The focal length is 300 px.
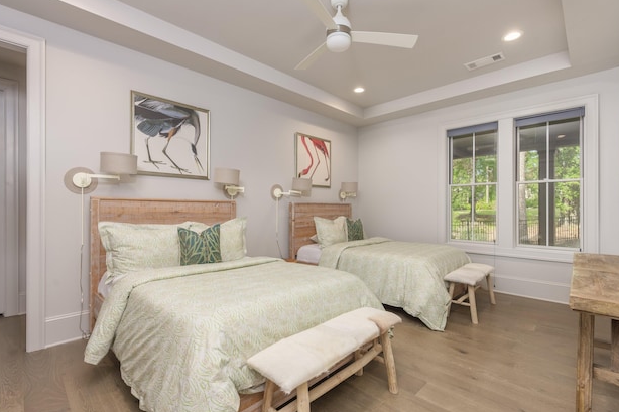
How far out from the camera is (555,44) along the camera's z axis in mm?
3067

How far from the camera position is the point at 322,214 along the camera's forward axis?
4639 millimetres

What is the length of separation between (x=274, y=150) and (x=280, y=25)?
64.4 inches

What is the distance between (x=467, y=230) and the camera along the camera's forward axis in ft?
14.5

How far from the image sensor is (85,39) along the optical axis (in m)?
2.59

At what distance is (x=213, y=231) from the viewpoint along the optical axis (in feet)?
8.66

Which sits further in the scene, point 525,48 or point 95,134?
point 525,48

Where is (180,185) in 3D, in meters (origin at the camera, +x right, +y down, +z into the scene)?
(-1.37, -0.21, 3.18)

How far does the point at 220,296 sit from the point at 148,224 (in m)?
1.56

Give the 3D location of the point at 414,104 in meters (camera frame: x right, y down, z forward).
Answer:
(1.55, -1.50, 4.41)

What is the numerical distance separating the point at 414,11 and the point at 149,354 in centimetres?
316

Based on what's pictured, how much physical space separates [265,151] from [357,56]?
160 centimetres

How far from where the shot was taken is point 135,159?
2.60m

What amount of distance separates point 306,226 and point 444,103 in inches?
104

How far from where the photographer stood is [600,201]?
333 cm

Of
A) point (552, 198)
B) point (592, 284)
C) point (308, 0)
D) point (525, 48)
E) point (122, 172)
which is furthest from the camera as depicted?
point (552, 198)

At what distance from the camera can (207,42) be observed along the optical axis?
118 inches

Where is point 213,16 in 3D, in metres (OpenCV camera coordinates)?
(-0.85, -1.67, 2.63)

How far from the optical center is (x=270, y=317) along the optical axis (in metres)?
1.61

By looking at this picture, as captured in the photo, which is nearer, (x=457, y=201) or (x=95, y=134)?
(x=95, y=134)

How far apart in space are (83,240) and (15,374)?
1.01m

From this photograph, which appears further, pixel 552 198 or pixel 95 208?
pixel 552 198

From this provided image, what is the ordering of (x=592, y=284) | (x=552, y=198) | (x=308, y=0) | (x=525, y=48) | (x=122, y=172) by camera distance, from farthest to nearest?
1. (x=552, y=198)
2. (x=525, y=48)
3. (x=122, y=172)
4. (x=308, y=0)
5. (x=592, y=284)
